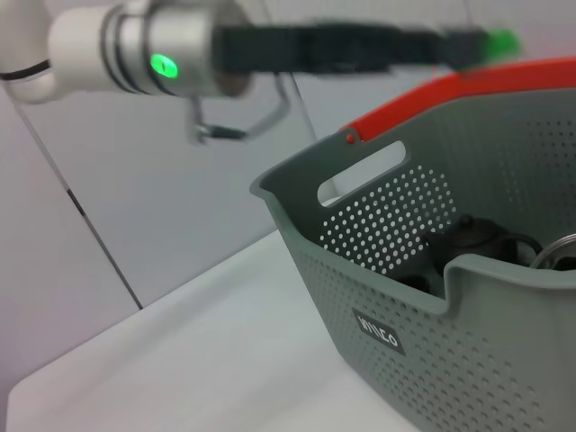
The z-distance from the camera to the storage bin located at [468, 307] is 0.26 m.
Of the two, the point at [213, 265] and the point at [520, 175], the one nearest the camera is the point at [520, 175].
From the lens, the point at [231, 338] is about 0.68 m away.
Looking at the point at [19, 229] and the point at [83, 406], the one further back is the point at [19, 229].
The storage bin located at [468, 307] and the point at [231, 338] are 0.46 m apart.
